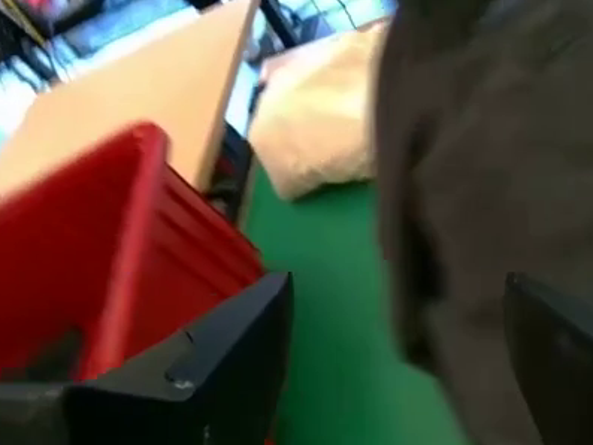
Is point (392, 441) or point (297, 136) the nearer one?
Answer: point (392, 441)
Is point (233, 405) or point (193, 229) the nearer one?
Answer: point (233, 405)
Is point (145, 82) or point (23, 262) the nearer one?
Answer: point (23, 262)
Point (306, 208) to point (145, 82), how far (inches)? Just the number.
Answer: 24.0
Please report the distance between the lens and point (306, 208). Measure in inches. Just the number.
Answer: 24.2
